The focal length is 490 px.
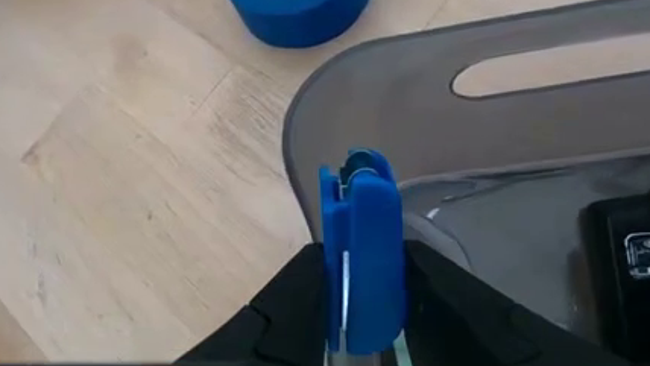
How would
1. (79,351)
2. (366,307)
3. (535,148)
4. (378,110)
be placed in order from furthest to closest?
(79,351)
(535,148)
(378,110)
(366,307)

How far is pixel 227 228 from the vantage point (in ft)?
0.617

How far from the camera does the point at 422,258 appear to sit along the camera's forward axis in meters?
0.094

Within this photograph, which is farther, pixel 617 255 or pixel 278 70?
pixel 278 70

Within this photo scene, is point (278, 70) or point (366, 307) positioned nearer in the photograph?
point (366, 307)

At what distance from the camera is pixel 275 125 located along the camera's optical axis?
19.7 cm

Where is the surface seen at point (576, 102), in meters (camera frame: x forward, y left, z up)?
(0.130, -0.066, 0.021)

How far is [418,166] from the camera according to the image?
164 millimetres

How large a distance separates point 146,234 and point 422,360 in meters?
0.139

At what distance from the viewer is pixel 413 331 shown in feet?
0.302

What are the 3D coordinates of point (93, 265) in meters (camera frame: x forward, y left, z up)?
(0.195, 0.093, -0.033)

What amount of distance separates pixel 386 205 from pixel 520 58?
12.4cm

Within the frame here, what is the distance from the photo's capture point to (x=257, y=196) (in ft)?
0.622

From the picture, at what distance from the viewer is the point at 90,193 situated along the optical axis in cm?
20.5

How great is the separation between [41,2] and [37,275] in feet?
0.459

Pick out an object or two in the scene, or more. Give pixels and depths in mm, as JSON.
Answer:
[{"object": "small blue stapler", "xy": [356, 243], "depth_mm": 89}, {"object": "slot handle", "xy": [583, 56], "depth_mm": 180}]

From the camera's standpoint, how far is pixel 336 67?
107 mm
